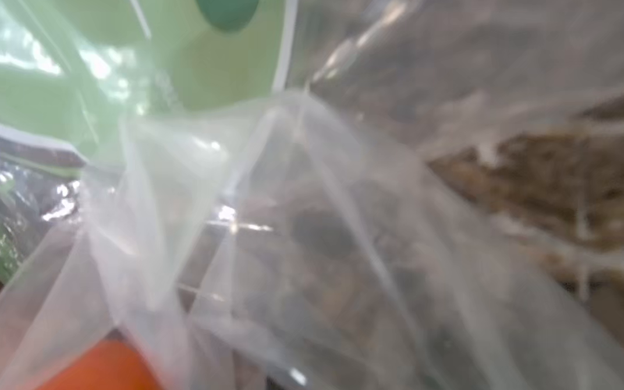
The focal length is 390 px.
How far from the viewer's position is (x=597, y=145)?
76mm

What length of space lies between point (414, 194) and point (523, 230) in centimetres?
1.9

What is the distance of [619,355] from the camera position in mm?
81

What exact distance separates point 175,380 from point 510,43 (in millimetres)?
92

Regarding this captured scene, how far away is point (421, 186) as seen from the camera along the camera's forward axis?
0.285 ft

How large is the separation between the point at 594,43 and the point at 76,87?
98 mm

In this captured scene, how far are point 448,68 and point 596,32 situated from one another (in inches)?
0.83

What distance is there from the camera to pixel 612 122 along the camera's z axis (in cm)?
7.4

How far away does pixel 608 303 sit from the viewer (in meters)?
0.08

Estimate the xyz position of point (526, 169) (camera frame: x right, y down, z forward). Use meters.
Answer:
(0.037, -0.005, 0.080)

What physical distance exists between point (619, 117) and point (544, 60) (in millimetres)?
14

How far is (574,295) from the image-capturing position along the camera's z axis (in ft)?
0.27

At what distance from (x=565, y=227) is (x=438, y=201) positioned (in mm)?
20

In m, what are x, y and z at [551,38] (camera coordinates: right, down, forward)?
(0.039, -0.025, 0.075)

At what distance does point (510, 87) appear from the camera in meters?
0.08

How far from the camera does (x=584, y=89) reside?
0.245ft

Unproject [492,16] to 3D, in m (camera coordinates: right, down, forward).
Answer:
(0.031, -0.030, 0.077)

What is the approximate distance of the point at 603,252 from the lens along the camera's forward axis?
7.9 centimetres
